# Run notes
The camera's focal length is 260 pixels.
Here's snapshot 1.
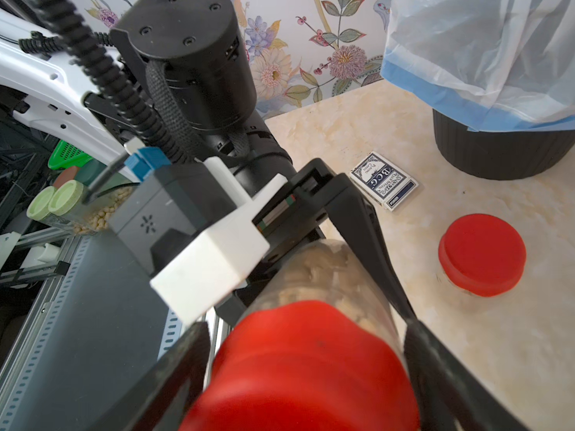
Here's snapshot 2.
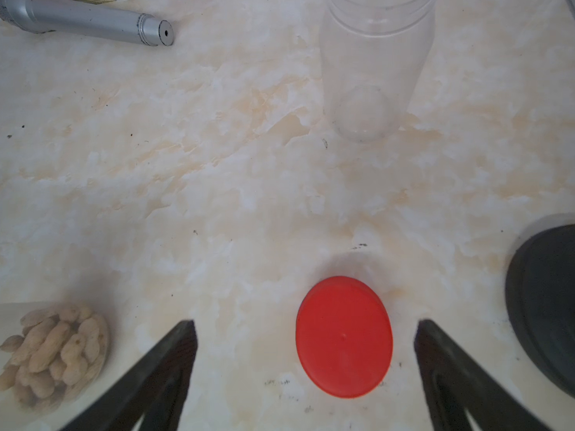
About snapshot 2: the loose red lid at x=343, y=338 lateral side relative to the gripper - Right
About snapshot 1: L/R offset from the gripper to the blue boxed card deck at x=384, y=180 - Right 0.133 meters
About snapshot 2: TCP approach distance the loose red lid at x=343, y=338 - 0.054 meters
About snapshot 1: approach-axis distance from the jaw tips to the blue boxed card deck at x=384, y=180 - 0.350 meters
